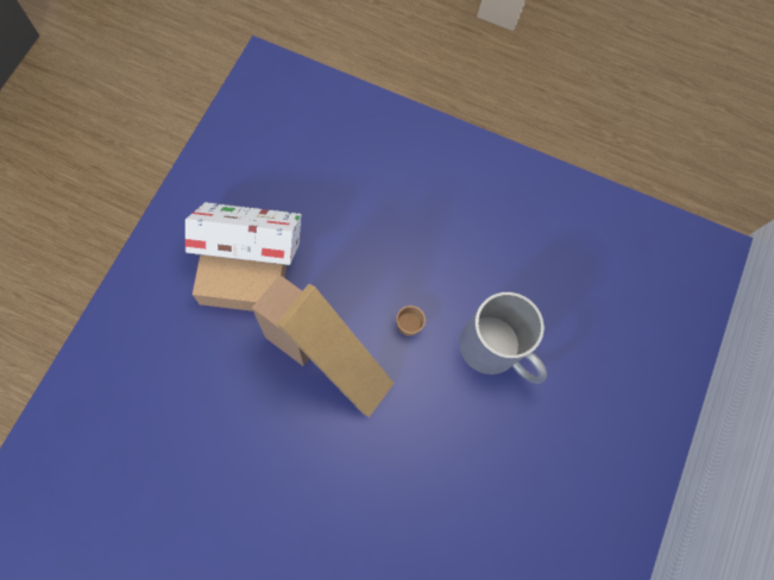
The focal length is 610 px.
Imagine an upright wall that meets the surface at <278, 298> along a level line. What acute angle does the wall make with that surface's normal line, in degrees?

0

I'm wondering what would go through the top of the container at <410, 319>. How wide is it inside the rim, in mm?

33

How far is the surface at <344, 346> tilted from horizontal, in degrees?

54

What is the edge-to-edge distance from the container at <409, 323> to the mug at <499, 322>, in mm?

50

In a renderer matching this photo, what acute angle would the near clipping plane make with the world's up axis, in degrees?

71

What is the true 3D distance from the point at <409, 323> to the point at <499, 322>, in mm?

119

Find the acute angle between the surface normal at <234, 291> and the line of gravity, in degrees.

0

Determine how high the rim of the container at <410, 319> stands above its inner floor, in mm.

20

